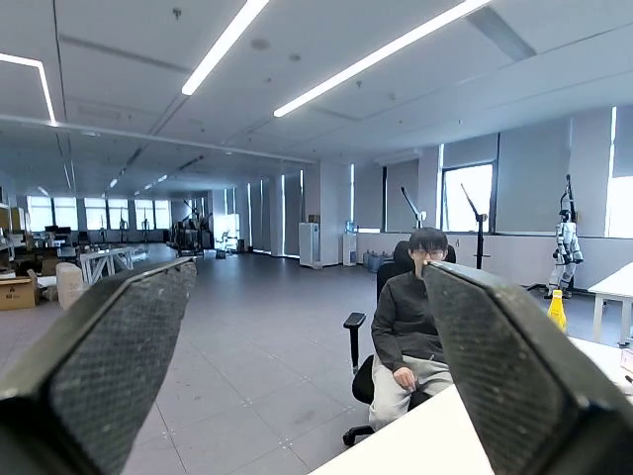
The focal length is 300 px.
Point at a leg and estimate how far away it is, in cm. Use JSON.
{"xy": [390, 405], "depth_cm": 119.5}
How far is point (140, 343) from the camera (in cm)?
6.9
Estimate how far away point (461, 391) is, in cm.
7.7
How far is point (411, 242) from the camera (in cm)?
139.7
